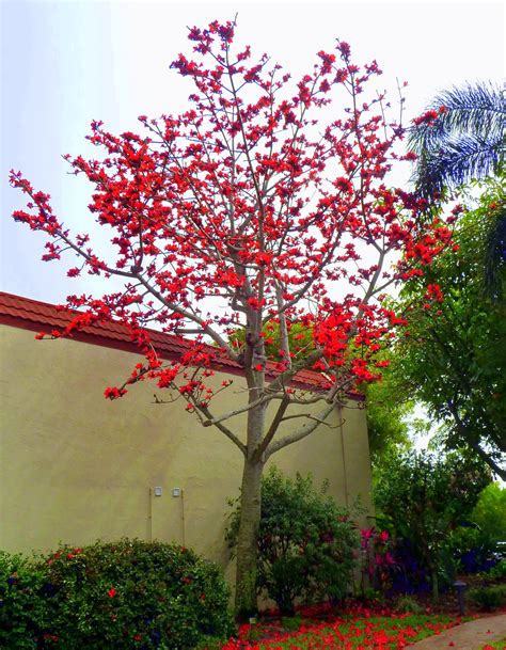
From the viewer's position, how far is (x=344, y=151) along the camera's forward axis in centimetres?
867

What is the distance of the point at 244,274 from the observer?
8492 mm

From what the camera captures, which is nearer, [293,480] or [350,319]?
[350,319]

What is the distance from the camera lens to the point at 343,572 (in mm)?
8266

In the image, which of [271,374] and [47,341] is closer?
[47,341]

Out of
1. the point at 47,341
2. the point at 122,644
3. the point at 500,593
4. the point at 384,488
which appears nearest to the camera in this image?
the point at 122,644

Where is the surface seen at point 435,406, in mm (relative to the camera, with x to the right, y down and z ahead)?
(3326, 1483, 12586)

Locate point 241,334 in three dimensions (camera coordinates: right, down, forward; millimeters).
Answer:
(-227, 195, 13977)

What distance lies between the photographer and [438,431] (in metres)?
16.8

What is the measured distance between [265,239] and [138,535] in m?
4.03

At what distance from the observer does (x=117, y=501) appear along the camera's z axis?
7.96 m

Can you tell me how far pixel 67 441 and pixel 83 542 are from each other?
3.64ft

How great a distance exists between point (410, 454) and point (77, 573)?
20.9 feet

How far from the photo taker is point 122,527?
26.0 ft

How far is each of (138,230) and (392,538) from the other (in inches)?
241

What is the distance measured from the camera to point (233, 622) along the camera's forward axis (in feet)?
23.3

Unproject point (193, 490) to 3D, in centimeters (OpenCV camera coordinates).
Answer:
(-76, 214, 889)

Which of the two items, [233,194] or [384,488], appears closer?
[233,194]

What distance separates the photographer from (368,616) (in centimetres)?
857

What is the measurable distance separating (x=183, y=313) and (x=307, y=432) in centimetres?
221

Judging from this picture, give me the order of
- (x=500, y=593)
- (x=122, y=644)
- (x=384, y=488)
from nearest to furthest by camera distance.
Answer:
(x=122, y=644), (x=500, y=593), (x=384, y=488)

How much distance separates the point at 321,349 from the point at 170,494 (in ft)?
8.60

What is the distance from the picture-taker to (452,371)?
466 inches
